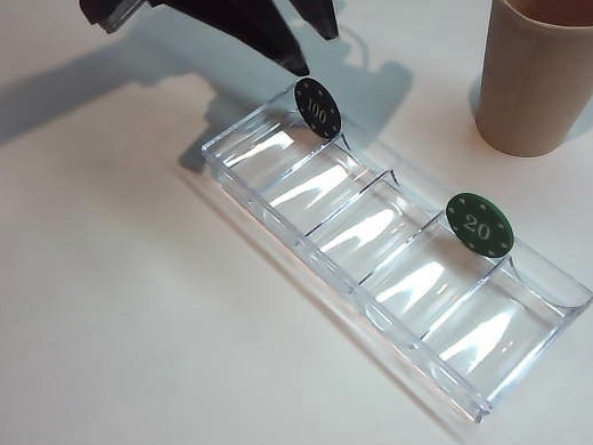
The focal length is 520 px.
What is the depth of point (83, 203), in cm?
31.6
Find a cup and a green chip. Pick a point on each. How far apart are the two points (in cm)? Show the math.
Cup: pixel (557, 37), depth ≈ 23.0 cm
Green chip: pixel (478, 221), depth ≈ 25.8 cm
Offset in the image plane ≈ 8.4 cm
Depth offset = 25.8 - 23.0 = 2.8 cm
Total distance = √(offset in the image plane² + depth offset²) = √(8.4² + 2.8²) = 8.9 cm
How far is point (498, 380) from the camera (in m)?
0.24
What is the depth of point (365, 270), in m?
0.28
